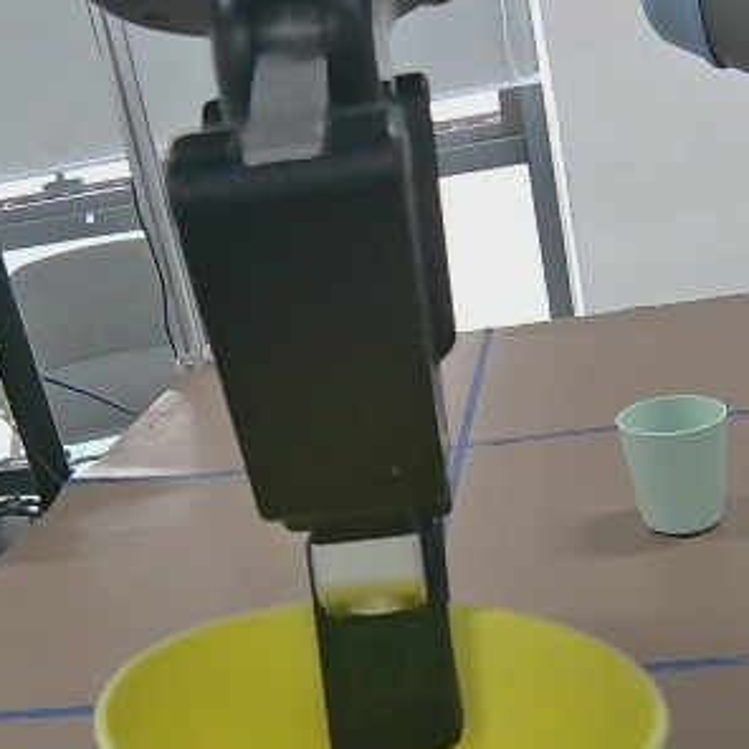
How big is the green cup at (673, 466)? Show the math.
Real size ≈ 10.3 cm
Opposite edges: (673, 396), (673, 532)
Apparent size = 532 - 396 = 136 px
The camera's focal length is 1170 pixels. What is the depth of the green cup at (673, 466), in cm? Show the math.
Distance = focal length * real size / apparent size = 1170 * 10.3 / 136 = 88.6 cm
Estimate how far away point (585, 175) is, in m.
2.597
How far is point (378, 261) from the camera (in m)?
0.140
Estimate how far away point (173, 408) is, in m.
1.371
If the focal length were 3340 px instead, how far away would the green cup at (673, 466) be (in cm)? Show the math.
Distance = focal length * real size / apparent size = 3340 * 10.3 / 136 = 253.0 cm
